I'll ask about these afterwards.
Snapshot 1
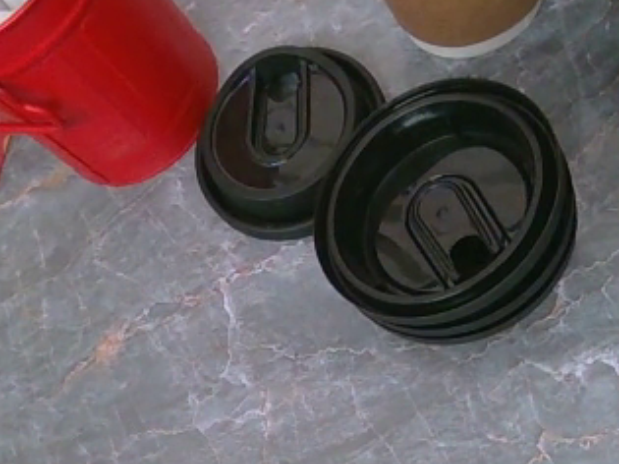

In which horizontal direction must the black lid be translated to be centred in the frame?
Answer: Left.
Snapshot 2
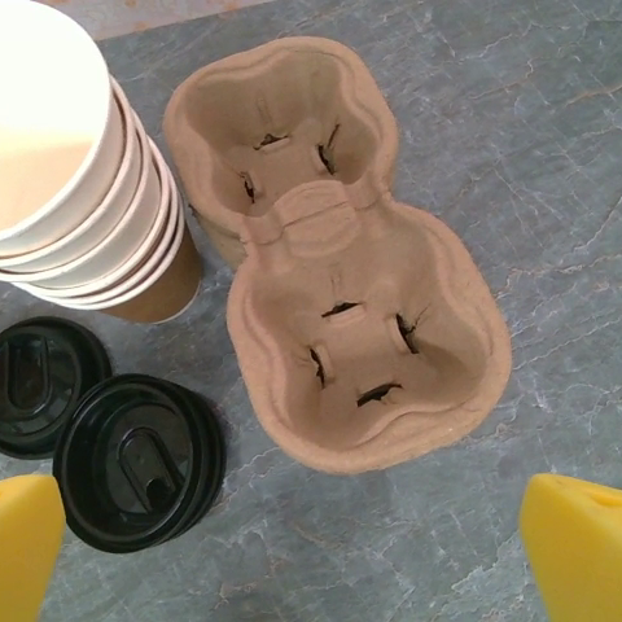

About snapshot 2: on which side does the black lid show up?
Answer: Left.
